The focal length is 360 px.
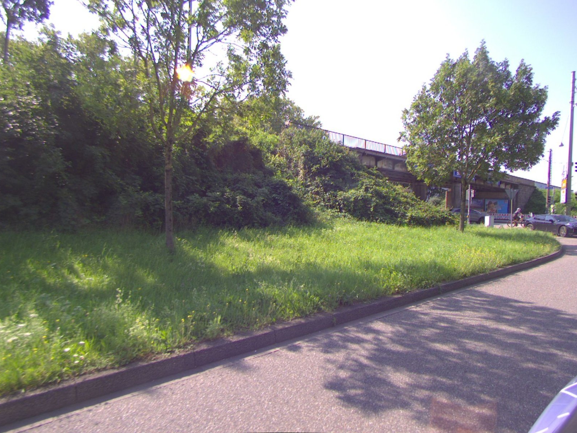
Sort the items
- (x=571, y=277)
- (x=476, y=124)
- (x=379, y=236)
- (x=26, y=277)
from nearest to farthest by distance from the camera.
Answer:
(x=26, y=277) → (x=571, y=277) → (x=379, y=236) → (x=476, y=124)

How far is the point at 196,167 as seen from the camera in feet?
41.0

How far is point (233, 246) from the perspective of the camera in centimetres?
868

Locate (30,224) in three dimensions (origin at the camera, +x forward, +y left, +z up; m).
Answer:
(8.08, 5.86, -0.17)

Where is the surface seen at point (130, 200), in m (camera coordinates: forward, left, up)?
(10.09, 4.49, 0.45)

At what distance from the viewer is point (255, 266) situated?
7.21 m

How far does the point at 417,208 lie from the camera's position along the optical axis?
1893 centimetres

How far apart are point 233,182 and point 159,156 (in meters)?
2.71

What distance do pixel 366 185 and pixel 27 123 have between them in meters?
14.5

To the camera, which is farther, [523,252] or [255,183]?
[255,183]

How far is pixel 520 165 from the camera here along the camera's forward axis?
15585 mm

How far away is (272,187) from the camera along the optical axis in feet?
46.3

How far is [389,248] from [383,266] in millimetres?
3354

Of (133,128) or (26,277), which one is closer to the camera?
(26,277)

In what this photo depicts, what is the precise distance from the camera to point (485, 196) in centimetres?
6281

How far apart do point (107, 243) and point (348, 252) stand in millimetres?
5813

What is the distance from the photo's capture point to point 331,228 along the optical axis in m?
12.4

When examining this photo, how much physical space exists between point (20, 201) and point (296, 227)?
7.45 metres

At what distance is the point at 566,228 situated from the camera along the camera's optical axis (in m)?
23.5

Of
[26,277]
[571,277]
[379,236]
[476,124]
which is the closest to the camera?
[26,277]

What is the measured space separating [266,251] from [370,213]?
381 inches

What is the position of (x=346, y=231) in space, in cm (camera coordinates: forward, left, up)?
(1265, -202, -50)

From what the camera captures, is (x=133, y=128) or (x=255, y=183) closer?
(x=133, y=128)
